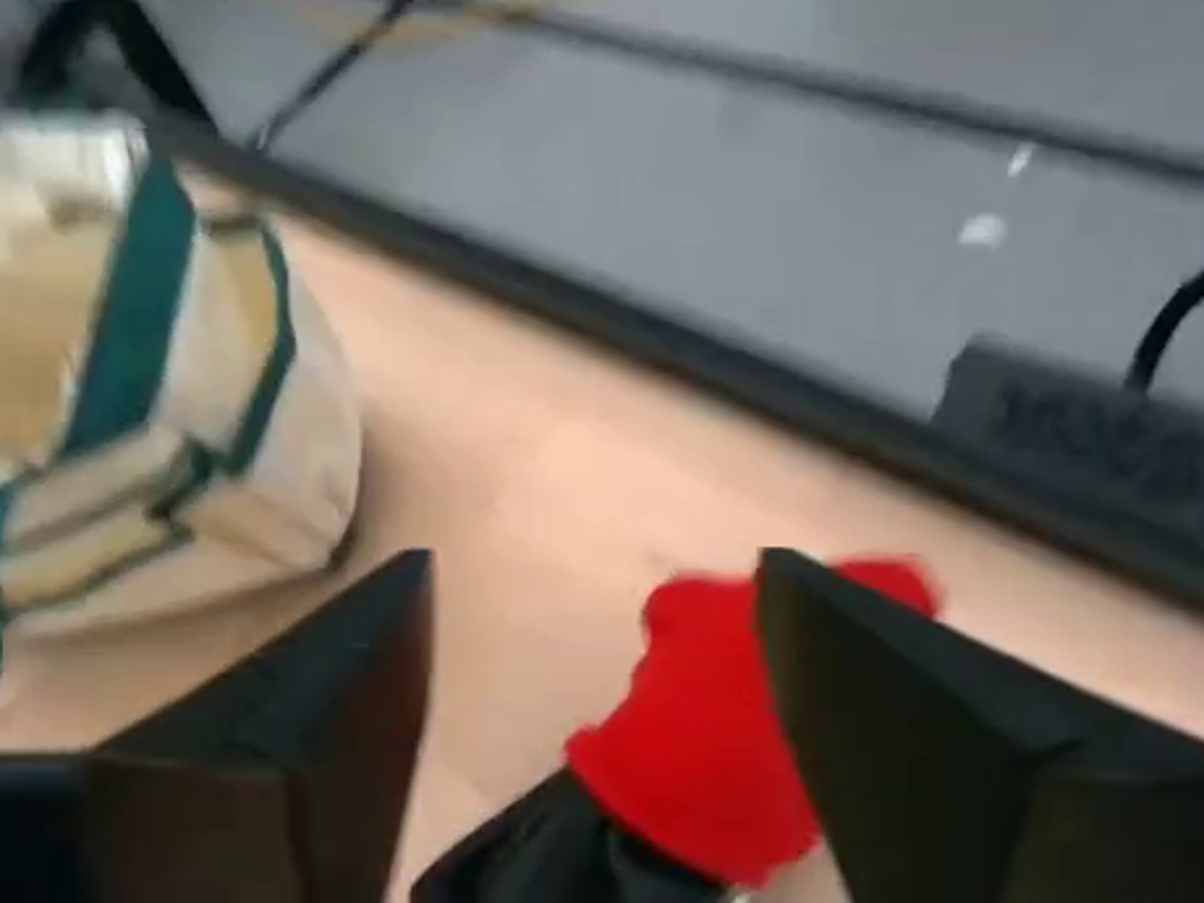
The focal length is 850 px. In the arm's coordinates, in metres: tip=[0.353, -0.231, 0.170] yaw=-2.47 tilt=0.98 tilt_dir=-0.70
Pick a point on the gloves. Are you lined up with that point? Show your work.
Gloves: at (731, 721)
Where the gripper would land, going straight down: (686, 776)
Error right in the image ≈ 0.011 m
Error up in the image ≈ 0.013 m
Image right, in the arm's axes = (cos(yaw), sin(yaw)) = (cos(-2.47), sin(-2.47)) = (-0.783, -0.622)
Image up, in the arm's axes = (-sin(yaw), cos(yaw)) = (0.622, -0.783)
Move = error right × image right + error up × image up = 0.011 × (-0.783, -0.622) + 0.013 × (0.622, -0.783) = (-0.001, -0.017) m
New position = tip + move = (0.353, -0.231) + (-0.001, -0.017) = (0.352, -0.248) m
Length of the move = √((-0.001)² + (-0.017)²) = 0.017 m
Lined up (within 0.02 m)? 0.017 < 0.02, so yes
